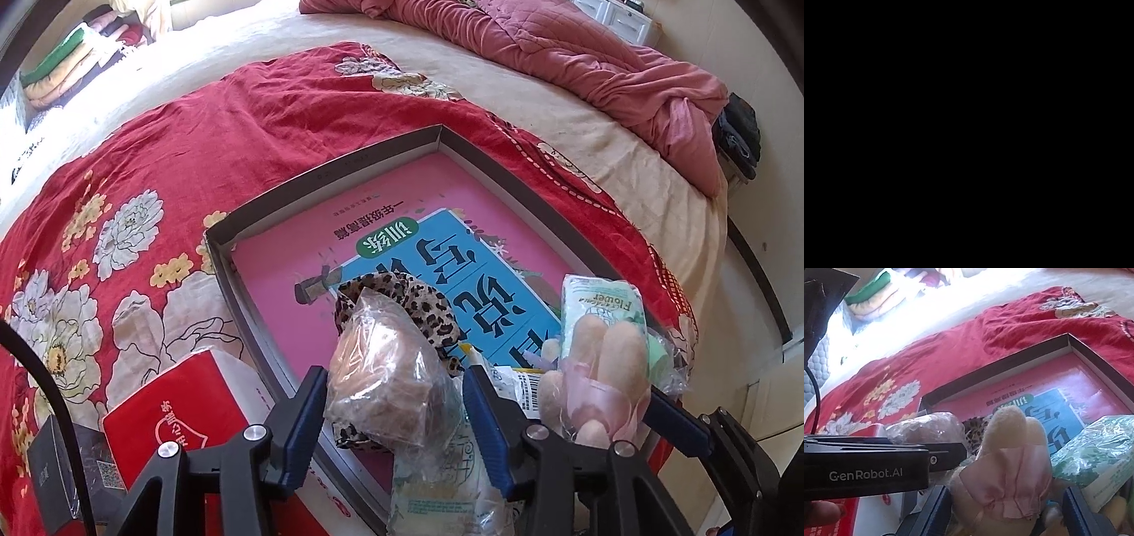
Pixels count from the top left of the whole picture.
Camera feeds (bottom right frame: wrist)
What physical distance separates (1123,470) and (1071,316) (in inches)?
16.00

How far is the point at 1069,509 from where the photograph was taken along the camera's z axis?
0.094m

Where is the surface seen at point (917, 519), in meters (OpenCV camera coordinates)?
(-0.021, 0.045, 0.091)

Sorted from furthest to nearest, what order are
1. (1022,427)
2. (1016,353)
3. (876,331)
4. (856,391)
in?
(876,331) > (856,391) > (1016,353) > (1022,427)

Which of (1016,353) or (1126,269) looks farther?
(1126,269)

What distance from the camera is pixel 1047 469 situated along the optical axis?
4.66 inches

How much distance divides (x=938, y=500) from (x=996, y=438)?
0.133ft

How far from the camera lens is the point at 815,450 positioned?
87 mm

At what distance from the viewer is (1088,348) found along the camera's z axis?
26.8 centimetres

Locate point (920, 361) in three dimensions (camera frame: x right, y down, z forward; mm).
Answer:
(-118, -98, 609)

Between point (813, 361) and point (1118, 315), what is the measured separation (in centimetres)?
139.7

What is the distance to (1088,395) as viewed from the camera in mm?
249

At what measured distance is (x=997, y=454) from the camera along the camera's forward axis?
0.116 m

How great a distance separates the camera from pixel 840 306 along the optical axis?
5.369 ft

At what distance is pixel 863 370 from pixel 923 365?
0.271m

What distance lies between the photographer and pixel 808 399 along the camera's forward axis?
3.528 ft

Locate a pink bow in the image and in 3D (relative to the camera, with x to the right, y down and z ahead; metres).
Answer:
[1006, 493], at (0.017, 0.042, 0.111)

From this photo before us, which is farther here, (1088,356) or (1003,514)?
(1088,356)
